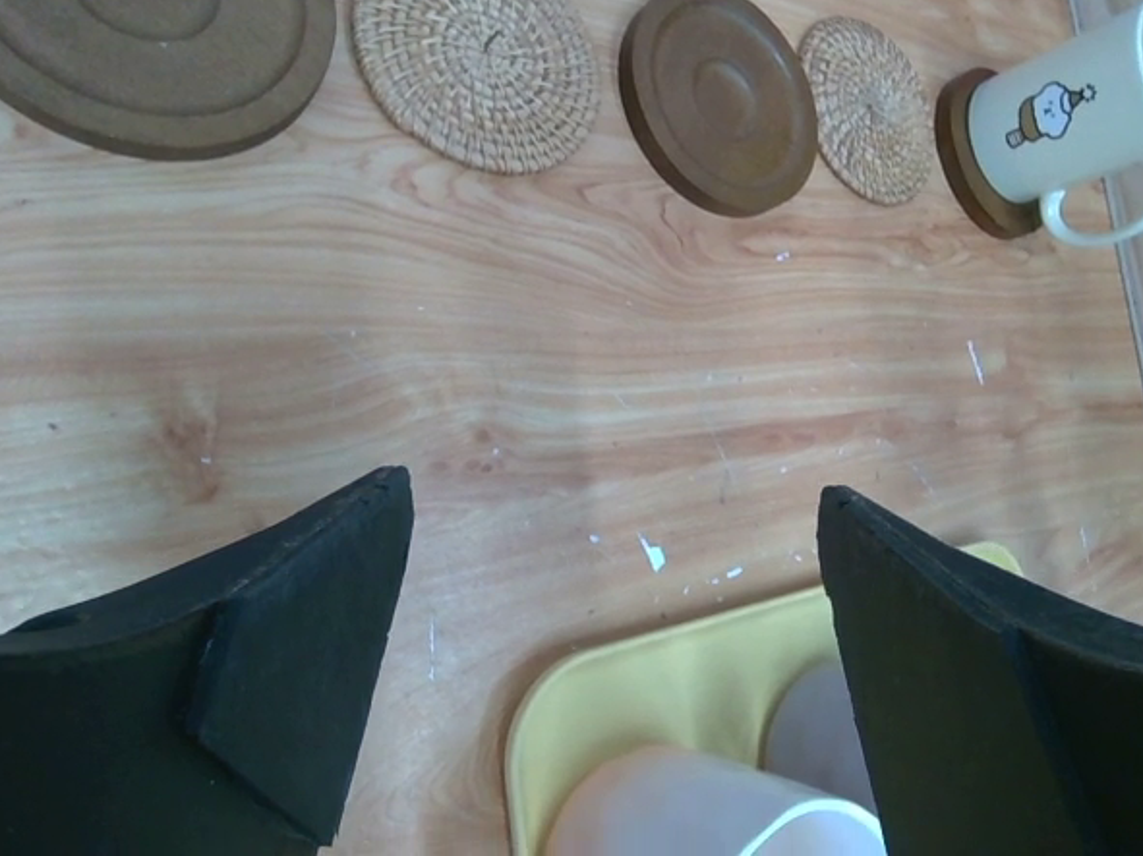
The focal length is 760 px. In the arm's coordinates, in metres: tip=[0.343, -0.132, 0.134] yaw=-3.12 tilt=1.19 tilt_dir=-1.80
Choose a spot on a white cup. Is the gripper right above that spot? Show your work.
White cup: at (662, 798)
Where the gripper would land: (421, 526)
Error right in the picture: about 0.067 m
Error up in the picture: about -0.080 m
Picture right, in the arm's axes = (cos(yaw), sin(yaw)) = (cos(-3.12), sin(-3.12)) = (-1.000, -0.022)
Picture up, in the arm's axes = (-sin(yaw), cos(yaw)) = (0.022, -1.000)
Move = error right * picture right + error up * picture up = 0.067 * (-1.000, -0.022) + (-0.080) * (0.022, -1.000) = (-0.069, 0.079) m
Goal = tip + move = (0.343, -0.132) + (-0.069, 0.079) = (0.274, -0.053) m
Length of the move = sqrt((-0.069)^2 + 0.079^2) = 0.105 m
Lined up (within 0.02 m)? 0.105 >= 0.02, so no
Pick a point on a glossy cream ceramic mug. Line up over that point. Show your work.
Glossy cream ceramic mug: at (1120, 97)
Where the gripper would land: (421, 526)
Error right in the picture: about 0.316 m
Error up in the picture: about 0.231 m
Picture right, in the arm's axes = (cos(yaw), sin(yaw)) = (cos(-3.12), sin(-3.12)) = (-1.000, -0.022)
Picture up, in the arm's axes = (-sin(yaw), cos(yaw)) = (0.022, -1.000)
Move = error right * picture right + error up * picture up = 0.316 * (-1.000, -0.022) + 0.231 * (0.022, -1.000) = (-0.311, -0.238) m
Goal = tip + move = (0.343, -0.132) + (-0.311, -0.238) = (0.032, -0.370) m
Length of the move = sqrt((-0.311)^2 + (-0.238)^2) = 0.392 m
Lined up already (within 0.02 m)? 0.392 >= 0.02, so no
